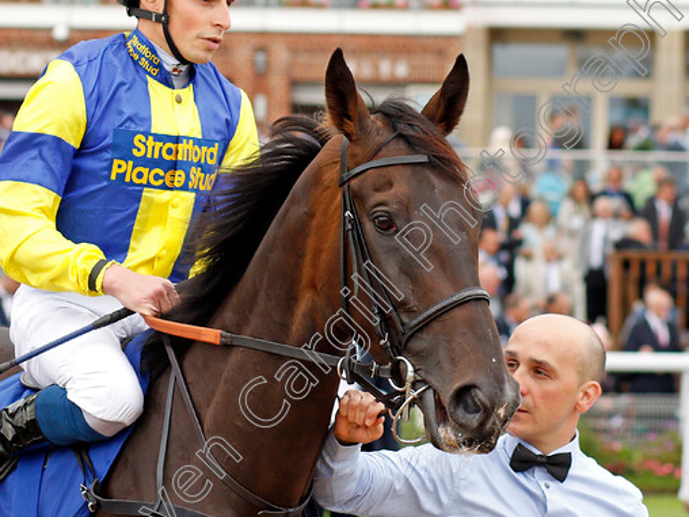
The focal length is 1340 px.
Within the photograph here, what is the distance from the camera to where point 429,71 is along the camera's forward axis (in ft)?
72.1

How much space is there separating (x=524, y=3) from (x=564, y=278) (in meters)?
9.57

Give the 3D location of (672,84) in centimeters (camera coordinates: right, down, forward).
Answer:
(524, -278, 2184)

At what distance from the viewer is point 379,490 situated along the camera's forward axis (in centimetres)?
292

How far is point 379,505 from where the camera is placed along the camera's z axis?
295 cm

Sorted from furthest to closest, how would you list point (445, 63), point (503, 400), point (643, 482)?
point (445, 63) → point (643, 482) → point (503, 400)

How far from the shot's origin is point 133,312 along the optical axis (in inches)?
118

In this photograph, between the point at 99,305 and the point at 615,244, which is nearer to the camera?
the point at 99,305

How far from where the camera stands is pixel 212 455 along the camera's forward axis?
284 cm

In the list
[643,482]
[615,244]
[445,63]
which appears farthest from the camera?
[445,63]

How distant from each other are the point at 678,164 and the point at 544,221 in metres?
2.17

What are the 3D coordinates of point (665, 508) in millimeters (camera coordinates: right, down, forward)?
(2406, 1877, 10224)

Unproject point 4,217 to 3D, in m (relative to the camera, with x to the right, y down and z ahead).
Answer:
(-0.76, -0.09, 2.96)

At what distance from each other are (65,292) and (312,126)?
28.4 inches

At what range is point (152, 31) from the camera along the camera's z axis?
319 cm

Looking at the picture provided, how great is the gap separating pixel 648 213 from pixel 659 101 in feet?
30.6

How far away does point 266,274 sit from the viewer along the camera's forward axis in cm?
285

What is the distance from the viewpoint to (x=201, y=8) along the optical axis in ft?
10.3

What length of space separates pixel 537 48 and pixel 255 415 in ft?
65.7

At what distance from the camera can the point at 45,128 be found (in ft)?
9.77

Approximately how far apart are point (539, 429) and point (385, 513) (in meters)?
0.39

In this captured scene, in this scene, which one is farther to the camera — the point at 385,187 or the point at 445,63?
the point at 445,63
